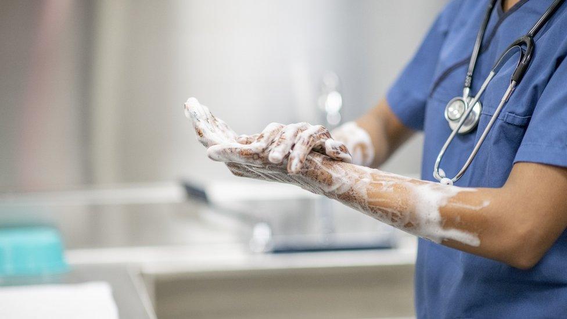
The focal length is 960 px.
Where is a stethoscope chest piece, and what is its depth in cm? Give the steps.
Position in the image: (459, 113)
Edges: (446, 106), (477, 123)
Span in the image = √((477 - 446)² + (123 - 106)²) = 35 px
Real span ≈ 4.3 cm
Distance = focal length · real span / span in the image = 960 · 4.3 / 35 = 117.9 cm
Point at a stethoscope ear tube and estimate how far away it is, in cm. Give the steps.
Position in the image: (469, 110)
Edges: (441, 182), (519, 39)
Span in the image = √((519 - 441)² + (182 - 39)²) = 163 px
Real span ≈ 18.8 cm
Distance = focal length · real span / span in the image = 960 · 18.8 / 163 = 110.7 cm
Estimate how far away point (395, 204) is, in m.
1.028
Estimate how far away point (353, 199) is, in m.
1.045
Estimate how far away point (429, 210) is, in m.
1.020
